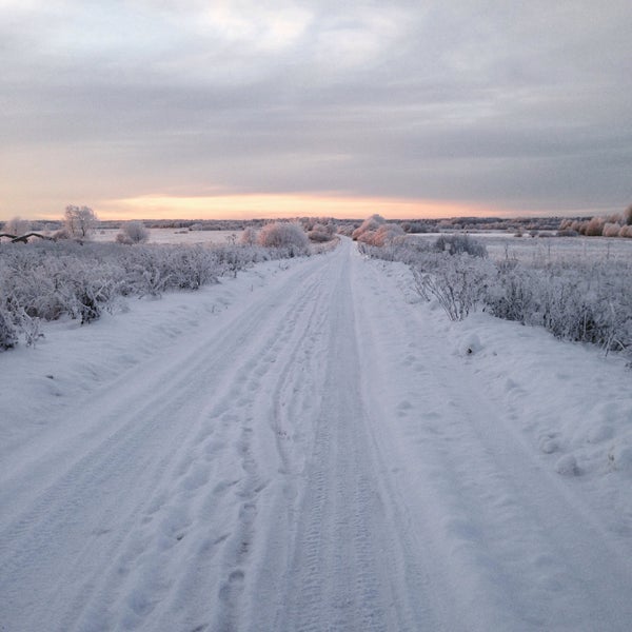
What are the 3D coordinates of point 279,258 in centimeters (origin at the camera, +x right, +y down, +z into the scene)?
(-259, -409, 3094)

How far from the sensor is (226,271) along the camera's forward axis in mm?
18312

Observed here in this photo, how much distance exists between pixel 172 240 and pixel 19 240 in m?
33.6

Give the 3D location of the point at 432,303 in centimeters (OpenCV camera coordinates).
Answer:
(300, -31, 1120)

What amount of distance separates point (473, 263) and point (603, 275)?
10.9ft

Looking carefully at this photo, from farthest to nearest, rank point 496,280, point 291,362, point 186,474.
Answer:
point 496,280, point 291,362, point 186,474

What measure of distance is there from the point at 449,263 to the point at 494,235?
41.3 meters

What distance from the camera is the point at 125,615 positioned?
2.34 metres

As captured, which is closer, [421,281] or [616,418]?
[616,418]

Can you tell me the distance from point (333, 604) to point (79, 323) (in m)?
7.88

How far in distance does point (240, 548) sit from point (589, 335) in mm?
7065

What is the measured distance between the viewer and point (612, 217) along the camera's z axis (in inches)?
1571

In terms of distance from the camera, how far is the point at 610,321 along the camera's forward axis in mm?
7145

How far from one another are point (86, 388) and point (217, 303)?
21.5 feet

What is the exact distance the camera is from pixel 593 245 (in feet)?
84.5

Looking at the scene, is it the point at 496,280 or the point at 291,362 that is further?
the point at 496,280

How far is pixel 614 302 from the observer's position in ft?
25.9

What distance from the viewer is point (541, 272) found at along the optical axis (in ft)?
41.2

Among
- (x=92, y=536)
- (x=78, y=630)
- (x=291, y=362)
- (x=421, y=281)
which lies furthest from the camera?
(x=421, y=281)

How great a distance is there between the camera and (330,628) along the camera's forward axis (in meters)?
2.29

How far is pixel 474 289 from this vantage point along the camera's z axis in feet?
31.6

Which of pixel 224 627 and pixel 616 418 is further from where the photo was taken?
pixel 616 418

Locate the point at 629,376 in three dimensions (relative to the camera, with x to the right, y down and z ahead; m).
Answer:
(3.90, 0.75, 5.41)
